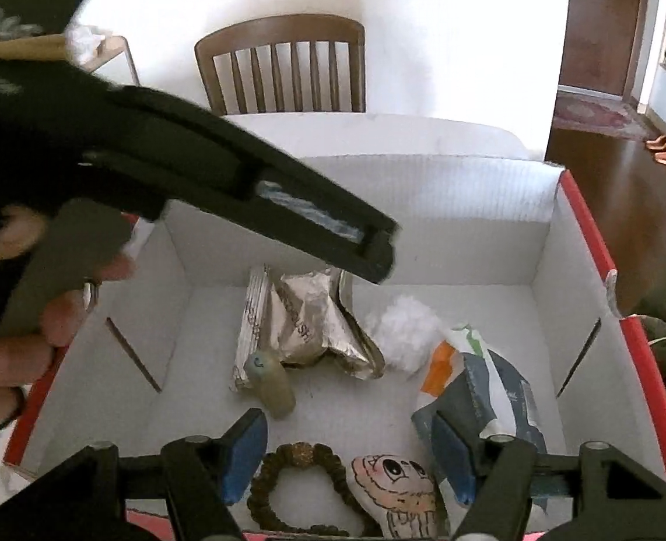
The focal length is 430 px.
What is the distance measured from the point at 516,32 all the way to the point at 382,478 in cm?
120.0

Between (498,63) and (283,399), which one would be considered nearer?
(283,399)

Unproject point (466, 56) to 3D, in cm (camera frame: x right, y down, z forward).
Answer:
(36.3, -60.5, 107.8)

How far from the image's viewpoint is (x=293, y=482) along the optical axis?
0.227 m

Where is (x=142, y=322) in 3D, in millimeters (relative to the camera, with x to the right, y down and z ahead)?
(-125, 32, 266)

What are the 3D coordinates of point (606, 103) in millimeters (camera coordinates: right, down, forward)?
(1729, -1126, 2265)

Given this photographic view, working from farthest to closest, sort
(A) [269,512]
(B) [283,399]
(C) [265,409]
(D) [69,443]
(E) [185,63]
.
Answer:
(E) [185,63]
(C) [265,409]
(B) [283,399]
(A) [269,512]
(D) [69,443]

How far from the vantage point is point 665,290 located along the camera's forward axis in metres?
0.542

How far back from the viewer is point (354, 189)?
0.278m

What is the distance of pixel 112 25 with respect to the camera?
3.603 feet

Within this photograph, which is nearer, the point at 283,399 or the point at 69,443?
the point at 69,443

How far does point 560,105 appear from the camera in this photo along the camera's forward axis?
7.240ft

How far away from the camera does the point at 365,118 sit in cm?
53.8

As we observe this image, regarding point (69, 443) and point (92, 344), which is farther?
point (92, 344)

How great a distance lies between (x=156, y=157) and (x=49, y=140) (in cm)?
2.6

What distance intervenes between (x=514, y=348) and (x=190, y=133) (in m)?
0.258

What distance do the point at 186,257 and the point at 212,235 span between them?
1.30 inches

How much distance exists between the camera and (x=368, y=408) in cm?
25.8

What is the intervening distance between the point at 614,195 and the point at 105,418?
1995 mm

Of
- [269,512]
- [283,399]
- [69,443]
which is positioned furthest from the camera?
[283,399]

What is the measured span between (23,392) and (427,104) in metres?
1.267

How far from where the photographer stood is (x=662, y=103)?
1.985 metres

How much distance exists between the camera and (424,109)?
1.216 m
